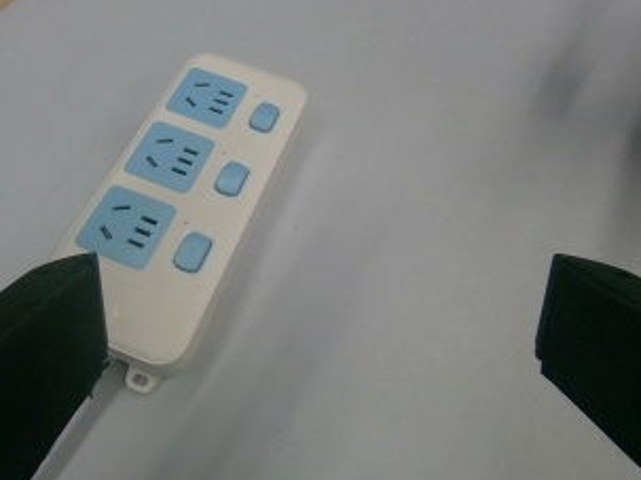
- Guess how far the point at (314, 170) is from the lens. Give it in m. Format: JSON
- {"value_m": 0.262}
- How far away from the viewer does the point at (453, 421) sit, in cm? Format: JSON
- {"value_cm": 21.4}
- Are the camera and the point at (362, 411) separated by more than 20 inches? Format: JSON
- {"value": false}
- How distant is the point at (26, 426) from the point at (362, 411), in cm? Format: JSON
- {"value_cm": 16.6}
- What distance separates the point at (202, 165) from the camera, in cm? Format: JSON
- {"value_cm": 21.7}
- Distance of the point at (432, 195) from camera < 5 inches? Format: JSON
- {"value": false}
